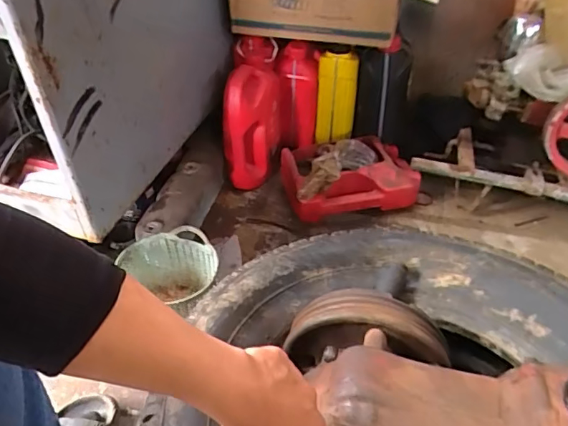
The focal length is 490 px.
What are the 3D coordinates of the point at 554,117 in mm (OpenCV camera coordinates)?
(445, -159, 850)

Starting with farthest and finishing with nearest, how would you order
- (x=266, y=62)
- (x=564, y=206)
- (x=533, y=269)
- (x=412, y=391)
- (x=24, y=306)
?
(x=266, y=62), (x=564, y=206), (x=533, y=269), (x=412, y=391), (x=24, y=306)

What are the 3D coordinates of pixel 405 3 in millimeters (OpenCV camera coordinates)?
(202, -350, 839)

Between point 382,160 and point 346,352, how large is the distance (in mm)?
571

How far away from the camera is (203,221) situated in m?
1.123

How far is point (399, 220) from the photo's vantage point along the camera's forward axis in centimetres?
107.2

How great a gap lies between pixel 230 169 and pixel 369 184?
0.314m

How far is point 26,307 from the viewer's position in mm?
289

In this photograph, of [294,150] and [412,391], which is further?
[294,150]

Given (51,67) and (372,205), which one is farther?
(372,205)

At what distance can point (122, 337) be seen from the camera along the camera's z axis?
12.75 inches

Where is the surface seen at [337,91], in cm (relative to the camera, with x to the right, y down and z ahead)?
(11.3, -25.9, 106.0)

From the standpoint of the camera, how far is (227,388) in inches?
14.43

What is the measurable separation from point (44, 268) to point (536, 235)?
967 millimetres

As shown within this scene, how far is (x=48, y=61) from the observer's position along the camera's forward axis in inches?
24.79

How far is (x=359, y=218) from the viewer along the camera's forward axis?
106.6 centimetres

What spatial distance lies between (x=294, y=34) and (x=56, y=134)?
53.5 centimetres

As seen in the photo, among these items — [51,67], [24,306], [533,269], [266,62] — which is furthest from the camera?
[266,62]

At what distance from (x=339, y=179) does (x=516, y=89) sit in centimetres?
34.7

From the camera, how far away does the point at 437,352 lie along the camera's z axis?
60.4cm

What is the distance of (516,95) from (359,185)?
32.6 cm

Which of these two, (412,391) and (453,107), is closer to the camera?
(412,391)

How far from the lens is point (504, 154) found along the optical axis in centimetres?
103.7
